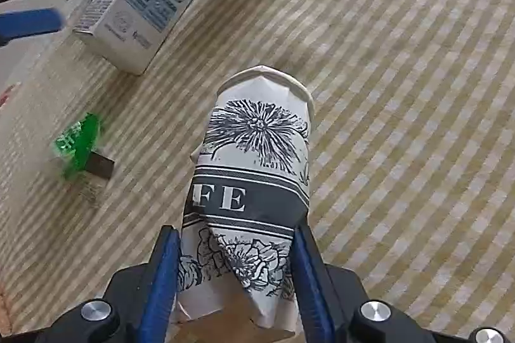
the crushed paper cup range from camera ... 4.5 inches
